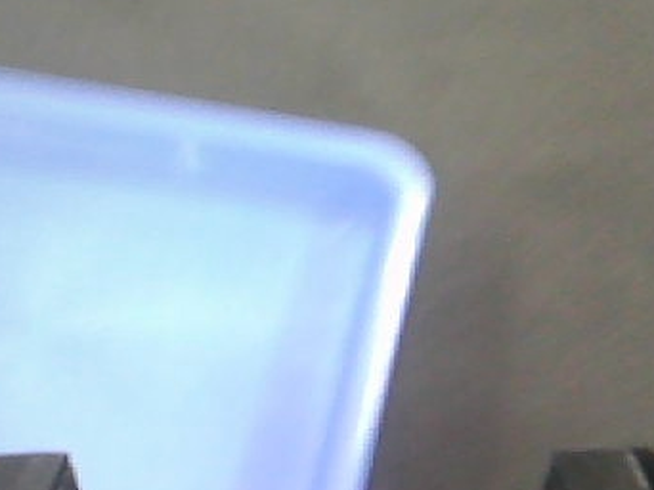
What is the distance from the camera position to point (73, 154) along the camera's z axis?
495 mm

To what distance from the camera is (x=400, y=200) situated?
46.4cm

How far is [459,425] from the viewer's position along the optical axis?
16.01 inches

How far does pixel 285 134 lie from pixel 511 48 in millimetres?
151

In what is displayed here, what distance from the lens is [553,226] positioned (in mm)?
469

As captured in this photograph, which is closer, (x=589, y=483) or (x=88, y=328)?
(x=589, y=483)

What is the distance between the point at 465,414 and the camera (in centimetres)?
41.0

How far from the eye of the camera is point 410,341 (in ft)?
1.42

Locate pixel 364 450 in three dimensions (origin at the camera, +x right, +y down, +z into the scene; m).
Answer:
(0.015, 0.084, 0.384)

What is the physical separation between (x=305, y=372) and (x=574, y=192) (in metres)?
0.17

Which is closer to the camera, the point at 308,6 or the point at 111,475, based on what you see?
the point at 111,475

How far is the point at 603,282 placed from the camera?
0.45m

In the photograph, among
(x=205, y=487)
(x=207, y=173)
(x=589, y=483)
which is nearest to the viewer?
(x=589, y=483)

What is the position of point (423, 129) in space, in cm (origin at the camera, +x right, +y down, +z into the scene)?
(5.2, -6.2, 51.3)

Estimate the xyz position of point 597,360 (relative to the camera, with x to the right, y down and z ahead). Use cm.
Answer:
(12.0, 5.1, 42.4)

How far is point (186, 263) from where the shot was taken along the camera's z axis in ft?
1.47

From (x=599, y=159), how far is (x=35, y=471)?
0.43m

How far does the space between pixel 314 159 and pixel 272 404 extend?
0.14 m

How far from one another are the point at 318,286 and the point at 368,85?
5.76 inches

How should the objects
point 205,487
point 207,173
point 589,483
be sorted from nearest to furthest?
point 589,483
point 205,487
point 207,173

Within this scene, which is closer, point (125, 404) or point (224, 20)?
point (125, 404)

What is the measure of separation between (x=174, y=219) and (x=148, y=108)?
0.264ft

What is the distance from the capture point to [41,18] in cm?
57.5
